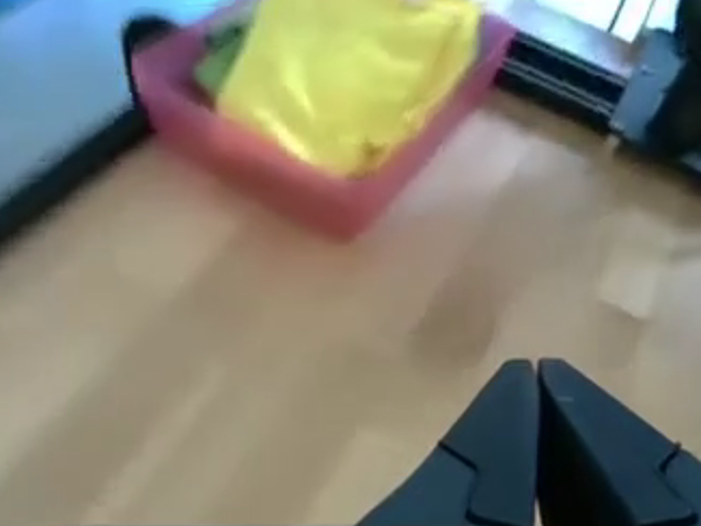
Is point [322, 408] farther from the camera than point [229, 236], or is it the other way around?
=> point [229, 236]
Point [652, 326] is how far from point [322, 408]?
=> ~24.4 cm
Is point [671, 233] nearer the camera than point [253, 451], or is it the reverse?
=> point [253, 451]
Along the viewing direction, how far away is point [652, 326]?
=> ~47.7 cm
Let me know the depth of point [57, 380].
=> ~41.2 cm
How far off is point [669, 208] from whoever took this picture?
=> ~56.1 cm
